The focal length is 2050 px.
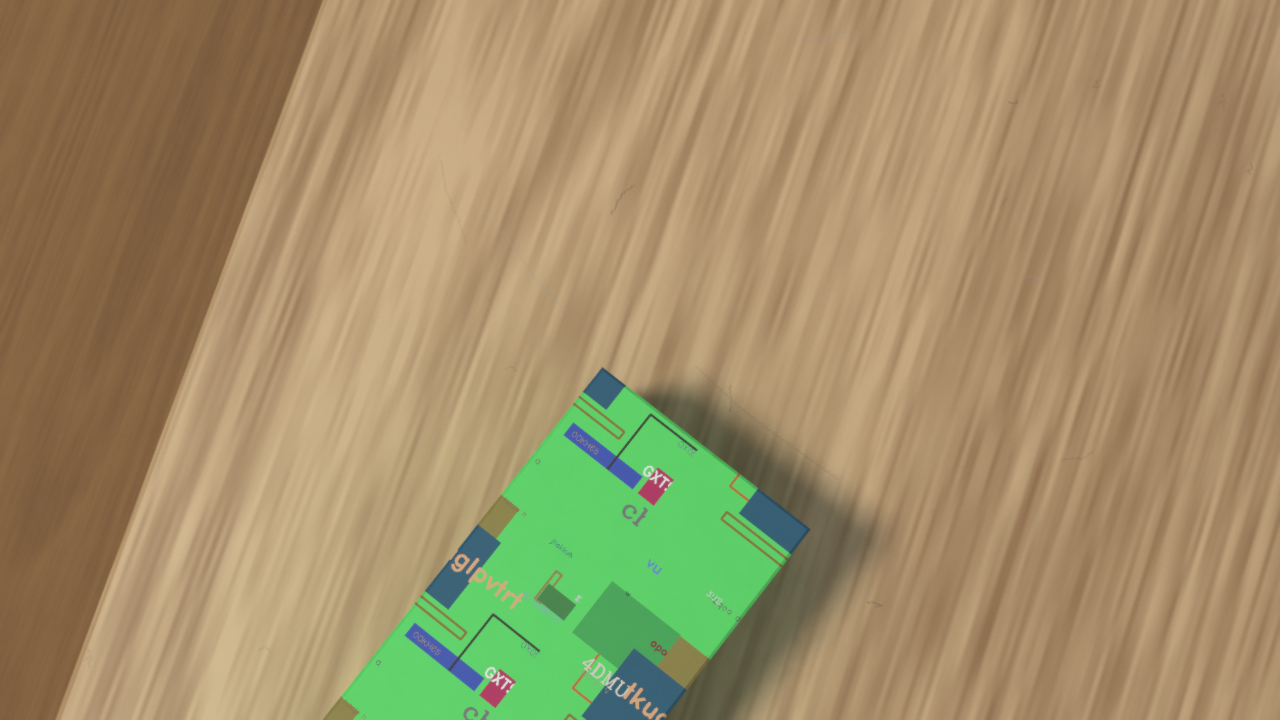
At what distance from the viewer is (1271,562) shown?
0.63 meters

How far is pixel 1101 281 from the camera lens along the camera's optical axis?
0.64 meters

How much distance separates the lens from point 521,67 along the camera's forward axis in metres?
0.65

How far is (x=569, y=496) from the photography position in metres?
0.56

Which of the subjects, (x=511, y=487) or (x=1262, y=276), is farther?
(x=1262, y=276)

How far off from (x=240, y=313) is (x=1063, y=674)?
10.89 inches

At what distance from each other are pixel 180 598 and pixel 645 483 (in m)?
0.16

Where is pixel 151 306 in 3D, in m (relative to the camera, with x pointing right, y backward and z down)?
(-0.317, -1.328, -0.035)

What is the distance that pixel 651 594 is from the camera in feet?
1.83

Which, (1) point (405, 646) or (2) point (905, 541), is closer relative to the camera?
(1) point (405, 646)

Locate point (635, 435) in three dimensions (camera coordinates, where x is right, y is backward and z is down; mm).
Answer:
(-1, -564, 21)

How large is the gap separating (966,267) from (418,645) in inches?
8.31

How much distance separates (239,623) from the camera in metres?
0.62

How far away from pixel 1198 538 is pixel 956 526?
0.243 feet

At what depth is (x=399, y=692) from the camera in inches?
21.83

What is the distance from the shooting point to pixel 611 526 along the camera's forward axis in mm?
560

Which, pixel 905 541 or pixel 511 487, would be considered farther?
pixel 905 541

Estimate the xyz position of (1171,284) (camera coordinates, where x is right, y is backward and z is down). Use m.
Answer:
(0.166, -0.639, -0.024)

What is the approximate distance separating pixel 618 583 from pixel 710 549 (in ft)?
0.09

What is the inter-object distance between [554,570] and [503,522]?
0.063 feet

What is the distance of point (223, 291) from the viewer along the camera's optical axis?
639 millimetres
